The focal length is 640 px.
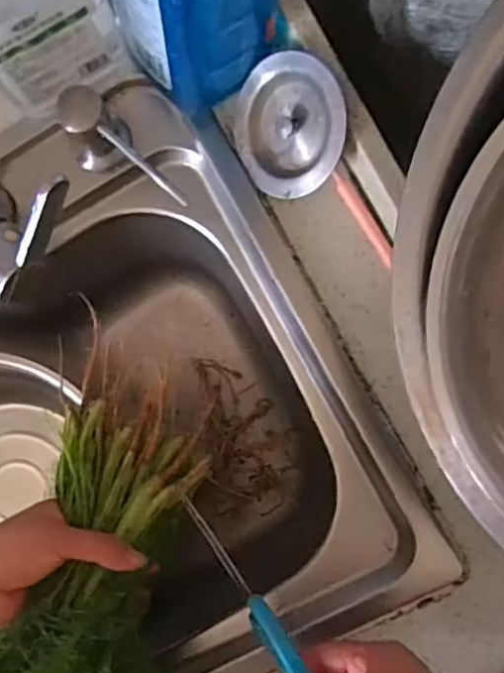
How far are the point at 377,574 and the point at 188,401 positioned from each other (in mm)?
258

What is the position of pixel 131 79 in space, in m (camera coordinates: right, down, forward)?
(-0.086, -0.176, 0.462)

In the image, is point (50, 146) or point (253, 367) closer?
point (50, 146)

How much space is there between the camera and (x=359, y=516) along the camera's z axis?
17.79 inches

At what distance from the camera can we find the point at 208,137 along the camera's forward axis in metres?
0.462

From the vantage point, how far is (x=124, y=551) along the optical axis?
0.413 metres

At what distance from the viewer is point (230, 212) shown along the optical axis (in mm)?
463

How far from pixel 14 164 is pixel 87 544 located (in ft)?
0.910

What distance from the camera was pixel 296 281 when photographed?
1.514 ft

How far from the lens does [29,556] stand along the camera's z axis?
387mm

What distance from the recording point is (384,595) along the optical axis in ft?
1.436

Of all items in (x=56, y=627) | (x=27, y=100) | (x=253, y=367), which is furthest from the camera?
(x=253, y=367)

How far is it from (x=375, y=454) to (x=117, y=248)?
1.024ft

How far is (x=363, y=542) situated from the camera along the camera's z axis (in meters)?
0.448

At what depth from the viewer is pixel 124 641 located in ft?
1.280

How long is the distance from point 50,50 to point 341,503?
347 mm

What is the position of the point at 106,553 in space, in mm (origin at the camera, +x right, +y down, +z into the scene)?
(-96, 144, 406)

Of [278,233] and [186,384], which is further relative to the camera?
[186,384]

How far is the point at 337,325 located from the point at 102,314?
0.265 m

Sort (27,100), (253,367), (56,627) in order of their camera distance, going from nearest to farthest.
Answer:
1. (56,627)
2. (27,100)
3. (253,367)

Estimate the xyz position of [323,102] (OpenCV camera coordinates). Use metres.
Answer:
(0.041, -0.140, 0.419)

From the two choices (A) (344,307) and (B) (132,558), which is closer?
(B) (132,558)

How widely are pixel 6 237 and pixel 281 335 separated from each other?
19.7 centimetres
